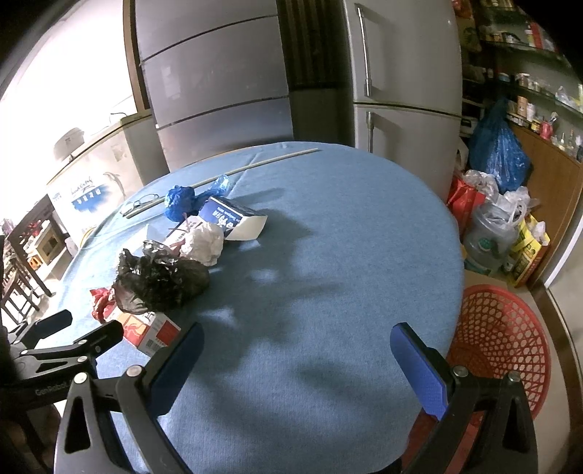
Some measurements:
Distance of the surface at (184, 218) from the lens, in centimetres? The depth is 36.4 cm.
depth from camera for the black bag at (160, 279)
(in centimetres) It's about 19.6 cm away.
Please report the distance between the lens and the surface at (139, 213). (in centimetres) Somewhere near 46.5 cm.
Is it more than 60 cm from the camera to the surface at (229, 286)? no
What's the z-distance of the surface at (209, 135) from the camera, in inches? Somewhere near 29.1 in.
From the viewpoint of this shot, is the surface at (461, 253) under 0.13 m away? no
